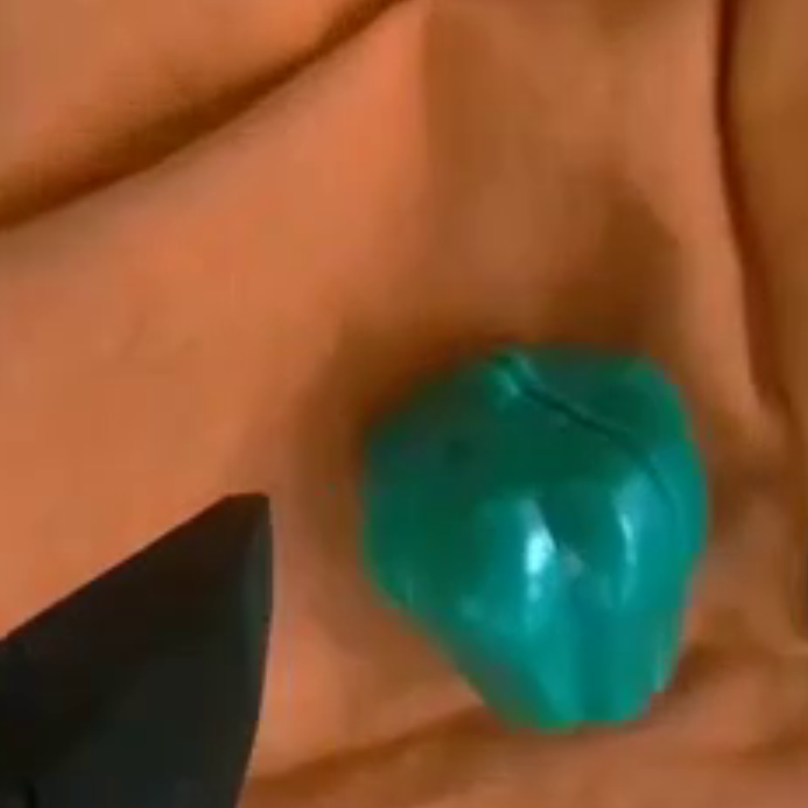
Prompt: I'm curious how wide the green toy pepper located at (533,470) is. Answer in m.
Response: Approx. 0.046 meters

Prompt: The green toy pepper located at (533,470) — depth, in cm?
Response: Approx. 14.6 centimeters

